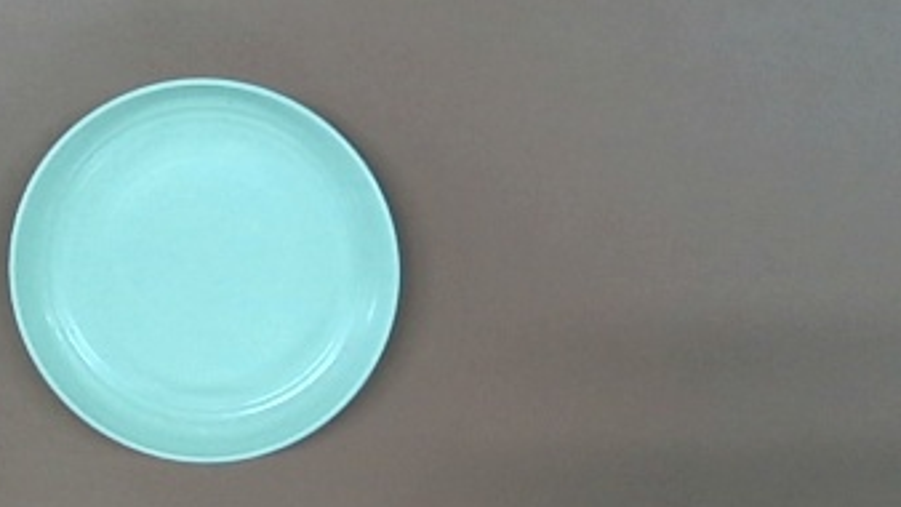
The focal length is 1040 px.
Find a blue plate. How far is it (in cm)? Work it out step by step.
Pixel: (206, 244)
Edge pixels: (11, 270), (398, 270)
Apparent size = 398 - 11 = 387 px
True size ≈ 19.9 cm
Distance = focal length * true size / apparent size = 1040 * 19.9 / 387 = 53.5 cm
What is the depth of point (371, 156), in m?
0.542
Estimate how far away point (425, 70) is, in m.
0.534
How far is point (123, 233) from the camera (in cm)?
54.4
